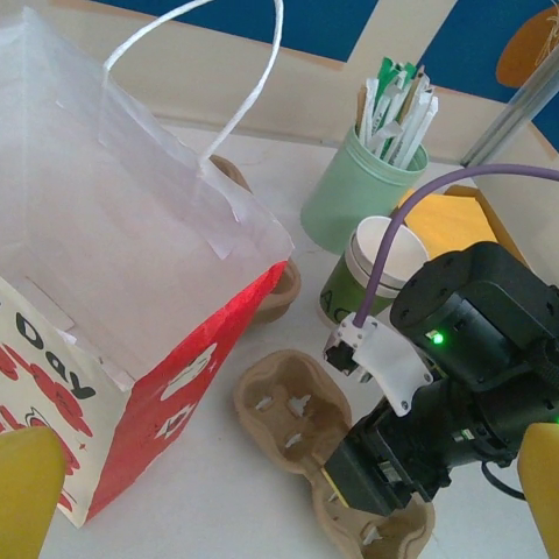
The distance from the fingertips to the paper bag at column 84, row 233 is 11.8 inches.
